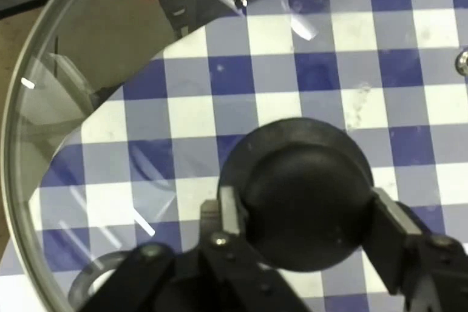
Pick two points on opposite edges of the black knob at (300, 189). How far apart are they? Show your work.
Actual span ≈ 5.8 cm
Endpoints: (269, 124), (336, 264)
Span in the image = √((336 - 269)² + (264 - 124)²) = 155 px
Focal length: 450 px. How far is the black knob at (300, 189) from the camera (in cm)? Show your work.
Distance from the camera = focal length · actual span / span in the image = 450 · 5.8 / 155 = 16.8 cm
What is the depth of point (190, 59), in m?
0.45
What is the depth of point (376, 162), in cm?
44.4
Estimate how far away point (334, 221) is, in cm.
15.4
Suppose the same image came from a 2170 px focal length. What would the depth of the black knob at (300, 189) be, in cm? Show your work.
Distance from the camera = focal length · actual span / span in the image = 2170 · 5.8 / 155 = 81.2 cm
